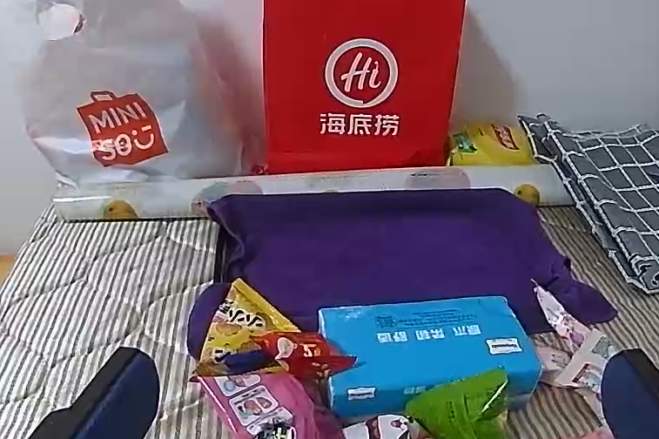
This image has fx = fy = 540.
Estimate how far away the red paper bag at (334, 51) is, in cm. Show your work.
Physical size ~ 22.6 cm
Endpoints: (263, 53), (458, 48)
Size in the image = sqrt((458 - 263)**2 + (53 - 48)**2) = 195 px
Distance = focal length * physical size / size in the image = 540 * 22.6 / 195 = 62.6 cm
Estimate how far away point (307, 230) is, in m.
0.585
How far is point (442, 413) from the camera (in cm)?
33.3
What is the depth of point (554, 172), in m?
0.689
